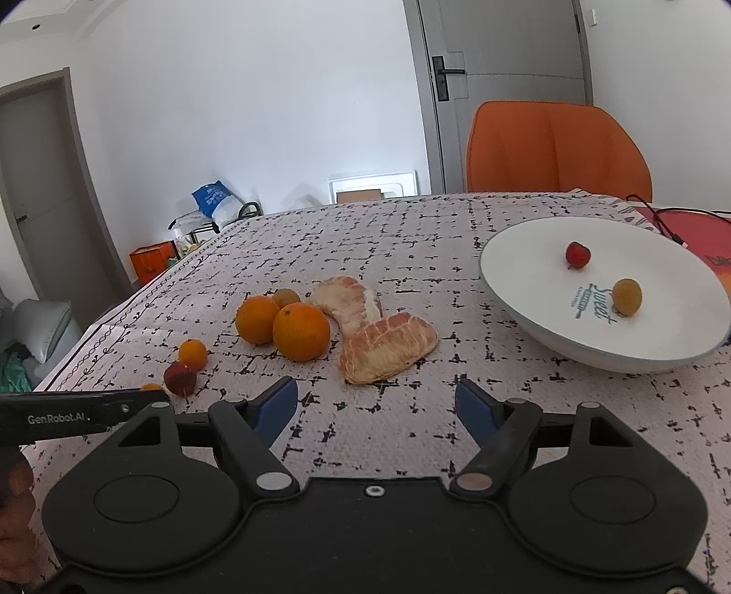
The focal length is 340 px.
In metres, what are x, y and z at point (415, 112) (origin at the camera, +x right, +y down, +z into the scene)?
(0.194, -0.926, 1.477)

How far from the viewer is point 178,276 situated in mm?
416

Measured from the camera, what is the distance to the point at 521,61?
3.988 feet

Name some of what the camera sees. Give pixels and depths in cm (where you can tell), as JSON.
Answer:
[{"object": "small red fruit", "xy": [577, 255], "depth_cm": 25.8}, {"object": "small yellow fruit", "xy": [626, 297], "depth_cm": 19.9}, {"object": "black cable", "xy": [663, 220]}, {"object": "orange chair", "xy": [558, 151], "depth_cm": 66.9}, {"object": "white plate", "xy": [539, 297], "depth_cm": 24.1}]

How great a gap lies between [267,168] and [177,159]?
0.708 m

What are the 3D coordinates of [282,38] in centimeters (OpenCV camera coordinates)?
(-49.2, -138.4, 134.7)

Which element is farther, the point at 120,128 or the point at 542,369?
the point at 120,128

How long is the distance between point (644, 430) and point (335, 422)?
177 millimetres

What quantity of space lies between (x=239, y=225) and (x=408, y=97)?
50.59 inches

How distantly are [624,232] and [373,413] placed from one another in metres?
0.278

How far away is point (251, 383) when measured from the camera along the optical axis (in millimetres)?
222

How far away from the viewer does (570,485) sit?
0.050 m

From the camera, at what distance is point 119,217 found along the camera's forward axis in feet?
6.799

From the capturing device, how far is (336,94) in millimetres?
1493

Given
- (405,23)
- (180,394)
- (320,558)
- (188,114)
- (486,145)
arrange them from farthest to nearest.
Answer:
(188,114) → (405,23) → (486,145) → (180,394) → (320,558)

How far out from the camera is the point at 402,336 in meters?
0.218

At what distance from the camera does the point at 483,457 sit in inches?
2.54

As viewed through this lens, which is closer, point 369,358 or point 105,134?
point 369,358
